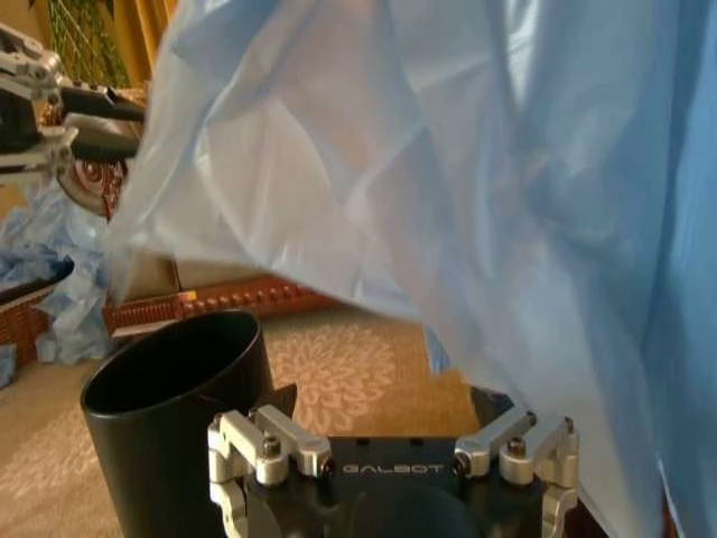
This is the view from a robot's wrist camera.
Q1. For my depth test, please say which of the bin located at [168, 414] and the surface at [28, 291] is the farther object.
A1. the surface at [28, 291]

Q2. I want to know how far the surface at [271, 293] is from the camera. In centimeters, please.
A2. approx. 104.4cm

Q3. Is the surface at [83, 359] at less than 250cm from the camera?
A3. yes

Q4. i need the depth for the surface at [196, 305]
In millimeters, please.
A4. approx. 1074mm

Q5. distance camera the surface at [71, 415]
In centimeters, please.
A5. approx. 96.5cm

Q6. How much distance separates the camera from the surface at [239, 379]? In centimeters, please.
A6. approx. 42.3cm

